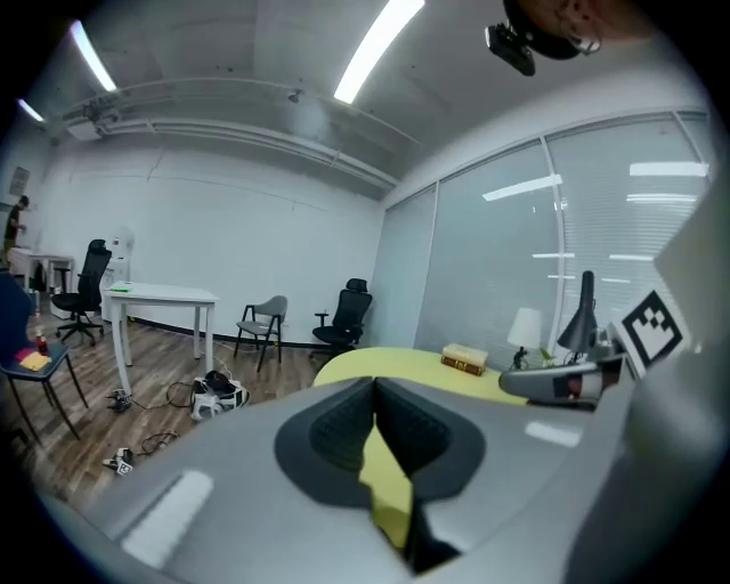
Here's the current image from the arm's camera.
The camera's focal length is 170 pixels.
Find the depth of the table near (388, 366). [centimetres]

74 cm from the camera.

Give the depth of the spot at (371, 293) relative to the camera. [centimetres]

It's about 262 cm away.

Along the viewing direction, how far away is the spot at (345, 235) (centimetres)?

The camera is 260 cm from the spot at (345, 235).

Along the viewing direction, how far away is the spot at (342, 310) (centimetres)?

I'd estimate 242 cm.

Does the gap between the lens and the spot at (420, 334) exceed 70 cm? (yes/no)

Yes

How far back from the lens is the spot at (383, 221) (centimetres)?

Somewhere near 267 cm.

